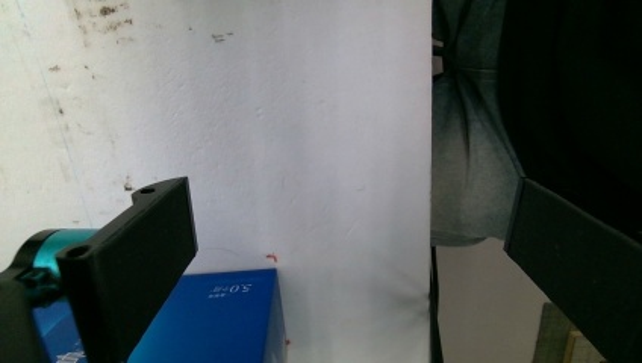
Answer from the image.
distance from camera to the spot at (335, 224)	295 millimetres.
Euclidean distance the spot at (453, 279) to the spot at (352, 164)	894 millimetres.
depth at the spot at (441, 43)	379 millimetres.
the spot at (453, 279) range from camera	1021 millimetres.
